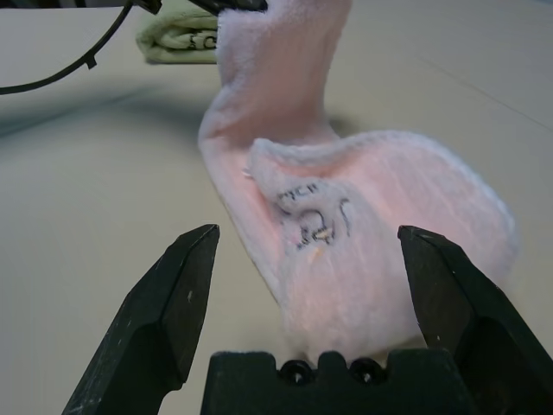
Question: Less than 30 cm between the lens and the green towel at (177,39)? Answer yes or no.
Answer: No.

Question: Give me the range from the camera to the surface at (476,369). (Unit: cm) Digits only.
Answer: 7.9

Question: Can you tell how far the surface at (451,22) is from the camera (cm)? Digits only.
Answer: 75.9

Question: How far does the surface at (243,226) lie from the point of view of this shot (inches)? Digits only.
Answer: 9.2

